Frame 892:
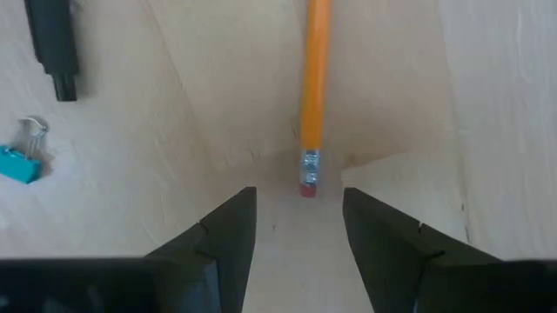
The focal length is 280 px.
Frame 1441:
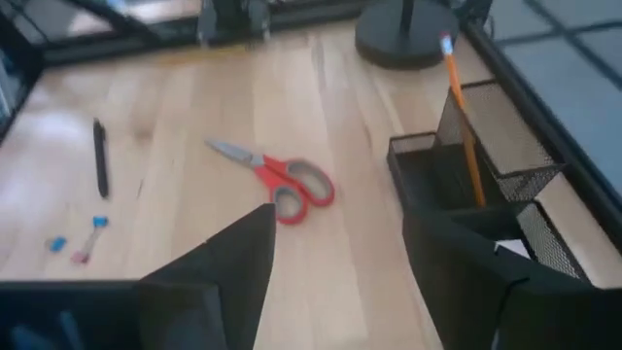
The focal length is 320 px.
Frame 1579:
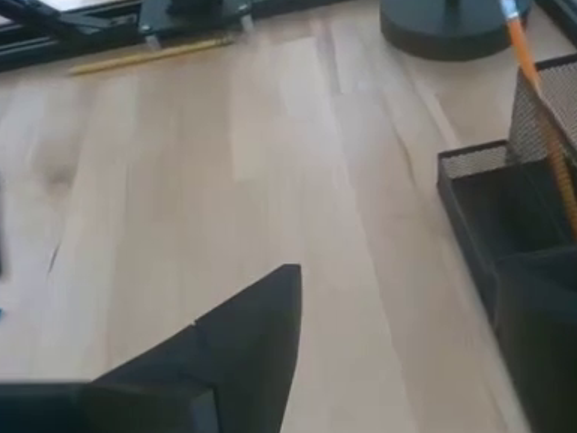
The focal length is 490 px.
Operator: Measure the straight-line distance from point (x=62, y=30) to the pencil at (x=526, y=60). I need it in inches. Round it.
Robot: 20
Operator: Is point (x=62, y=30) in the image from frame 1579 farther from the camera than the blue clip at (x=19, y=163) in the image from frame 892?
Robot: yes
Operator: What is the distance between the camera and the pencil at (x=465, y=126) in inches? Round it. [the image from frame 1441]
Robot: 11
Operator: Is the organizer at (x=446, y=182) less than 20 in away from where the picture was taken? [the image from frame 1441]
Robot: yes
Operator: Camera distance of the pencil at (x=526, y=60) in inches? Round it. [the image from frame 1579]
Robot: 11
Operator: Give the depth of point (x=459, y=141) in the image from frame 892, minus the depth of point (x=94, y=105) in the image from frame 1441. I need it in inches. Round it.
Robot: -15
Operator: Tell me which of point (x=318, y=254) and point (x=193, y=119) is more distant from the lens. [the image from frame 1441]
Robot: point (x=193, y=119)
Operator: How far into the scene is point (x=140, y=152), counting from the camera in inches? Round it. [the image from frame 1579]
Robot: 18
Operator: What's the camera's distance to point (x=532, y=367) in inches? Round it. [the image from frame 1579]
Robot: 3
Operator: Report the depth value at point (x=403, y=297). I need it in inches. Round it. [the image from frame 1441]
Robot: 11
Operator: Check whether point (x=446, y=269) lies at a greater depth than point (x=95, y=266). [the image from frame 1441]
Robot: no
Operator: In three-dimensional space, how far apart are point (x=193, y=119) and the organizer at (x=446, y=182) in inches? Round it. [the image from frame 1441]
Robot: 13
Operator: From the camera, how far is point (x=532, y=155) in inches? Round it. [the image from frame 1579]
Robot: 12
